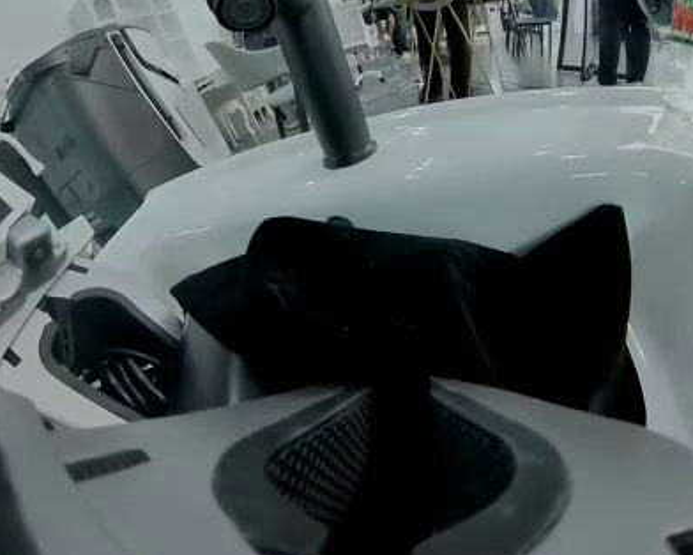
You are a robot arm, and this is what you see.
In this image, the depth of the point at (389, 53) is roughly 2.491 metres.
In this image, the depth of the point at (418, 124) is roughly 0.187 metres.
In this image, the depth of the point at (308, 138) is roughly 0.242 metres.
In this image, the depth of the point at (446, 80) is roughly 1.300 metres.
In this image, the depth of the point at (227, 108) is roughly 2.155 metres.
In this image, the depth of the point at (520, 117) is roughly 0.148 metres.
